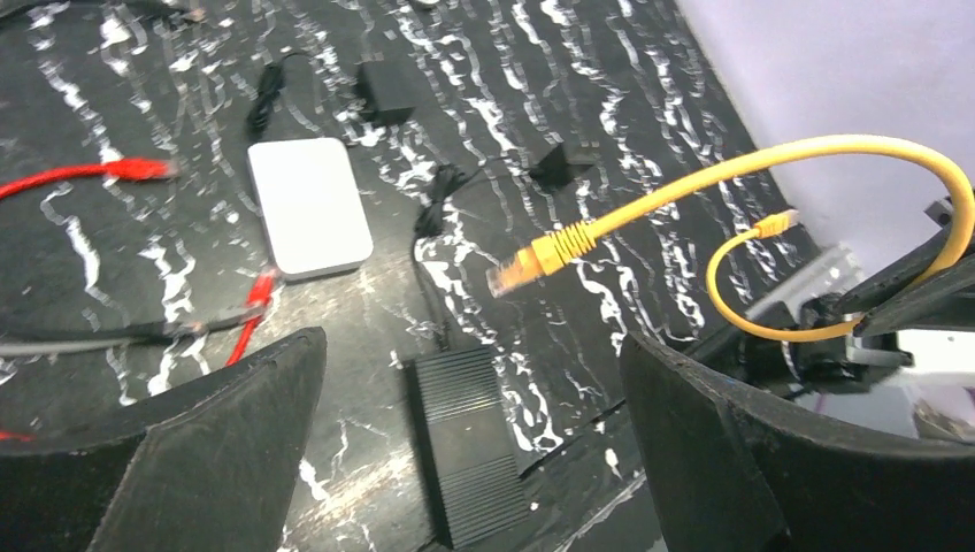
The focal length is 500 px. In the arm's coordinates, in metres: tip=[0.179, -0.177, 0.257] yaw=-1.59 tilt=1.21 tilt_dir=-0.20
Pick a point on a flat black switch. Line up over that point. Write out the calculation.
Flat black switch: pixel (466, 443)
Spot straight below the gripper: (330, 394)
Offset right in the picture ≈ 0.099 m
Offset up in the picture ≈ -0.035 m
Picture right, in the arm's axes = (cos(yaw), sin(yaw)) = (cos(-1.59), sin(-1.59)) = (-0.019, -1.000)
Picture up, in the arm's axes = (-sin(yaw), cos(yaw)) = (1.000, -0.019)
Move = offset right × picture right + offset up × picture up = 0.099 × (-0.019, -1.000) + (-0.035) × (1.000, -0.019) = (-0.037, -0.098) m
Goal = tip + move = (0.179, -0.177) + (-0.037, -0.098) = (0.142, -0.275) m
Length of the move = √((-0.037)² + (-0.098)²) = 0.105 m
Lined up before the move (within 0.02 m)? 0.105 ≥ 0.02, so no
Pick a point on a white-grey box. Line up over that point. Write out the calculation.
White-grey box: pixel (308, 207)
Spot straight below the gripper: (330, 394)
Offset right in the picture ≈ -0.032 m
Offset up in the picture ≈ 0.134 m
Picture right, in the arm's axes = (cos(yaw), sin(yaw)) = (cos(-1.59), sin(-1.59)) = (-0.019, -1.000)
Picture up, in the arm's axes = (-sin(yaw), cos(yaw)) = (1.000, -0.019)
Move = offset right × picture right + offset up × picture up = -0.032 × (-0.019, -1.000) + 0.134 × (1.000, -0.019) = (0.135, 0.029) m
Goal = tip + move = (0.179, -0.177) + (0.135, 0.029) = (0.314, -0.148) m
Length of the move = √(0.135² + 0.029²) = 0.138 m
Lined up before the move (within 0.02 m)? 0.138 ≥ 0.02, so no
